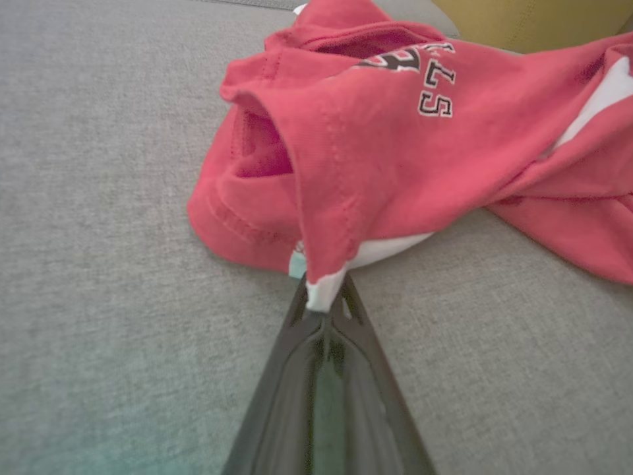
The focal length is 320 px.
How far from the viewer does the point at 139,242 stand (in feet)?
0.329

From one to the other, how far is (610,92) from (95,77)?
0.229 meters

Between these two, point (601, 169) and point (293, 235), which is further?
point (601, 169)

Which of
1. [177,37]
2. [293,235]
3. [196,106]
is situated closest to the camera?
[293,235]

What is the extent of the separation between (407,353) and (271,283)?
0.049m

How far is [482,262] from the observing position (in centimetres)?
13.0

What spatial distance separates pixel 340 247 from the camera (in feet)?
0.286

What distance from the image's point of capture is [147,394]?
78mm

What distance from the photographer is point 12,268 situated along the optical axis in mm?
87

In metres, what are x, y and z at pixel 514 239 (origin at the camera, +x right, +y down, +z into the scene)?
(0.090, 0.001, 0.143)

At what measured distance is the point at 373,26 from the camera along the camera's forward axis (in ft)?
0.487

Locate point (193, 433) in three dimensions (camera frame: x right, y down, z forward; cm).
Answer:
(-3.0, 4.7, 7.5)

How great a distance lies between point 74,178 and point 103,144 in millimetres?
19

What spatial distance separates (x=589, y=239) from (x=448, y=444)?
0.373 ft

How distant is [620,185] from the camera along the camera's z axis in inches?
5.23

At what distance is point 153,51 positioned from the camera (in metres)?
0.174

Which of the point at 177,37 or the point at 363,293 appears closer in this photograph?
the point at 363,293

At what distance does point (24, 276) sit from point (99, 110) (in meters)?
0.078

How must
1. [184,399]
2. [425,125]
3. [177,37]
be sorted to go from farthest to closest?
[177,37] → [425,125] → [184,399]

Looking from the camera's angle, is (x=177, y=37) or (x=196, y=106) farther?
(x=177, y=37)

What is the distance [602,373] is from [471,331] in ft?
0.196

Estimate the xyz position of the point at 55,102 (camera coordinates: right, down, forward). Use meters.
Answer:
(-0.105, -0.055, 0.131)

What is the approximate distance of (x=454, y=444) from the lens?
88 mm
